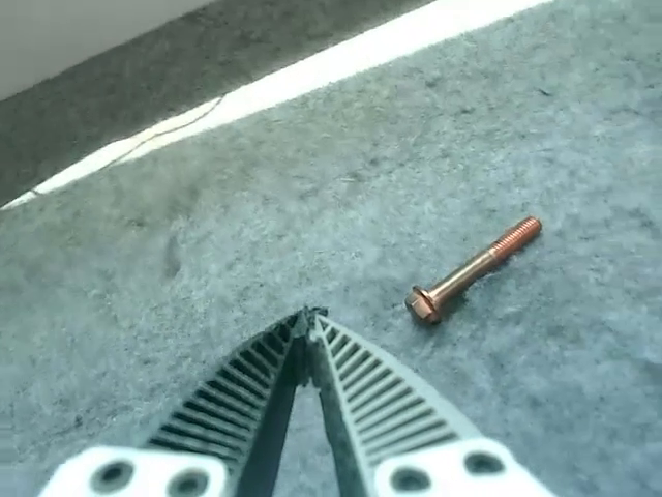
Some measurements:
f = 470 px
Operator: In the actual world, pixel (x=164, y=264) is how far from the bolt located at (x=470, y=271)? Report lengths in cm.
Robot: 18 cm
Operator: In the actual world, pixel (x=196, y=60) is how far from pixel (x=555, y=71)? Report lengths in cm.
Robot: 25 cm
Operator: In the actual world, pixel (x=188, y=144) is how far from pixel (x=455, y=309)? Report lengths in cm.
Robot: 21 cm
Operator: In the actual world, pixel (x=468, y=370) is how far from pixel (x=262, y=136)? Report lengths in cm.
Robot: 19 cm
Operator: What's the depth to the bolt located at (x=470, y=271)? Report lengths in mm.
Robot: 221 mm
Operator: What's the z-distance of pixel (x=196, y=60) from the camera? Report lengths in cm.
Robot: 36 cm
